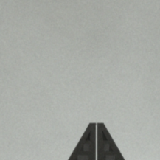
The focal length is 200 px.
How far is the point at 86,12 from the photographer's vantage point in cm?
18.4

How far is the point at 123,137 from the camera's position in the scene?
184 millimetres

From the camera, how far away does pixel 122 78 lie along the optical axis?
7.15 inches

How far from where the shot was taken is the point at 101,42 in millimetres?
183

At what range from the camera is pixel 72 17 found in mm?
187

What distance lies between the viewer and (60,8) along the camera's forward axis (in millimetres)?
188

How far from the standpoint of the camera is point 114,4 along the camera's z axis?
0.589 feet

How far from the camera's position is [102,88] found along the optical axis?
0.607 feet

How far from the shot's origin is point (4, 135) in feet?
0.663
